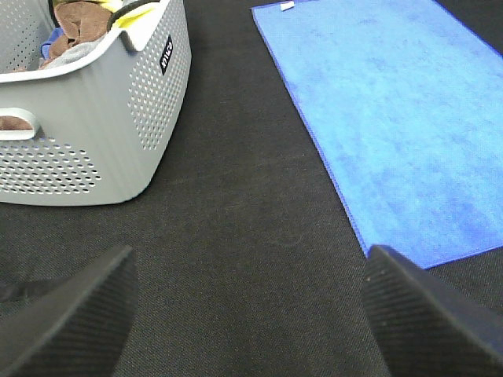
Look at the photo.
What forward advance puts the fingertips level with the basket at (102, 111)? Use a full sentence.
Projected onto the approach axis, the distance from the fingertips to the basket at (102, 111) comes to 24.9 cm.
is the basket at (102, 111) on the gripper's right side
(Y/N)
N
